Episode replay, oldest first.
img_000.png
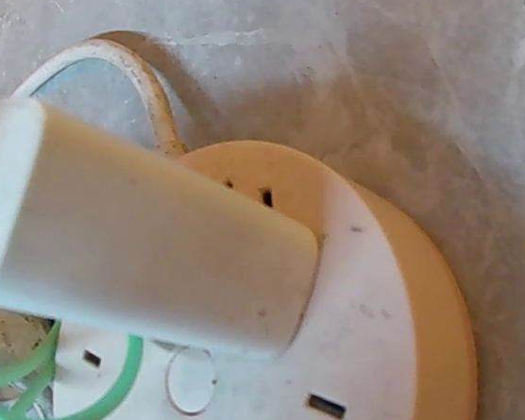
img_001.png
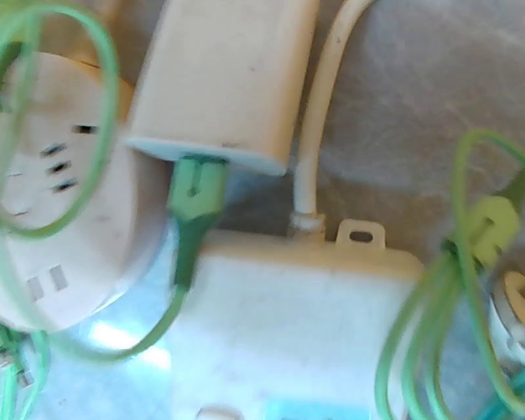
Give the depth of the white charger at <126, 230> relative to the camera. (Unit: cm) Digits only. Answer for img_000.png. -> 8.3
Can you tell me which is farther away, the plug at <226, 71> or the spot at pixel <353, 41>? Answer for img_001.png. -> spot at pixel <353, 41>
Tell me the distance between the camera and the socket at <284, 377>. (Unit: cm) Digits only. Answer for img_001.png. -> 12.9
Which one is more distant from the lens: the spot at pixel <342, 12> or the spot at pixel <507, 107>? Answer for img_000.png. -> spot at pixel <342, 12>
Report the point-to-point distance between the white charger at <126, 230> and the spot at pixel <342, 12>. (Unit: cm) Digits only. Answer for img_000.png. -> 11.2
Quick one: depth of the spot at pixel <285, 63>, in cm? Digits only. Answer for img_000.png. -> 17.7
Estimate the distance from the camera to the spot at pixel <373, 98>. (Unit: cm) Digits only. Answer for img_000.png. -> 15.5
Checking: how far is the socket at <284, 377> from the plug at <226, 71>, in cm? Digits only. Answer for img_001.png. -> 9.2
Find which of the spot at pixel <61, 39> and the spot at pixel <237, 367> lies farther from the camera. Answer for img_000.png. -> spot at pixel <61, 39>
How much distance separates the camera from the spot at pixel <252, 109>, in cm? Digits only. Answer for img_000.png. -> 18.0
